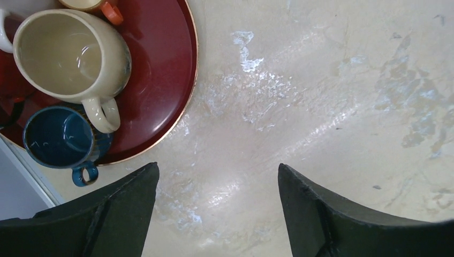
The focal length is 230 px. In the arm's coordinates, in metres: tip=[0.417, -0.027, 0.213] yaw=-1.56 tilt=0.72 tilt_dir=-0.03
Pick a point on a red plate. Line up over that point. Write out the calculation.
Red plate: pixel (156, 29)
Going straight down, the gripper lands at: (219, 130)
Error right in the picture ≈ -0.085 m
Error up in the picture ≈ 0.139 m
Picture right, in the arm's axes = (cos(yaw), sin(yaw)) = (cos(-1.56), sin(-1.56)) = (0.011, -1.000)
Picture up, in the arm's axes = (-sin(yaw), cos(yaw)) = (1.000, 0.011)
Move = error right × picture right + error up × picture up = -0.085 × (0.011, -1.000) + 0.139 × (1.000, 0.011) = (0.138, 0.087) m
Goal = tip + move = (0.417, -0.027) + (0.138, 0.087) = (0.555, 0.060) m
Length of the move = √(0.138² + 0.087²) = 0.163 m
Lined up already (within 0.02 m)? 0.163 ≥ 0.02, so no
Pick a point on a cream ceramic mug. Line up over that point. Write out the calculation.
Cream ceramic mug: pixel (71, 53)
Going straight down, the gripper lands at: (219, 130)
Error right in the picture ≈ -0.189 m
Error up in the picture ≈ 0.103 m
Picture right, in the arm's axes = (cos(yaw), sin(yaw)) = (cos(-1.56), sin(-1.56)) = (0.011, -1.000)
Picture up, in the arm's axes = (-sin(yaw), cos(yaw)) = (1.000, 0.011)
Move = error right × picture right + error up × picture up = -0.189 × (0.011, -1.000) + 0.103 × (1.000, 0.011) = (0.101, 0.190) m
Goal = tip + move = (0.417, -0.027) + (0.101, 0.190) = (0.518, 0.163) m
Length of the move = √(0.101² + 0.190²) = 0.215 m
Lined up already (within 0.02 m)? 0.215 ≥ 0.02, so no
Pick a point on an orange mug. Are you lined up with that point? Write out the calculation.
Orange mug: pixel (114, 15)
Going straight down, the gripper lands at: (219, 130)
Error right in the picture ≈ -0.120 m
Error up in the picture ≈ 0.139 m
Picture right, in the arm's axes = (cos(yaw), sin(yaw)) = (cos(-1.56), sin(-1.56)) = (0.011, -1.000)
Picture up, in the arm's axes = (-sin(yaw), cos(yaw)) = (1.000, 0.011)
Move = error right × picture right + error up × picture up = -0.120 × (0.011, -1.000) + 0.139 × (1.000, 0.011) = (0.138, 0.122) m
Goal = tip + move = (0.417, -0.027) + (0.138, 0.122) = (0.555, 0.095) m
Length of the move = √(0.138² + 0.122²) = 0.184 m
Lined up (within 0.02 m)? 0.184 ≥ 0.02, so no
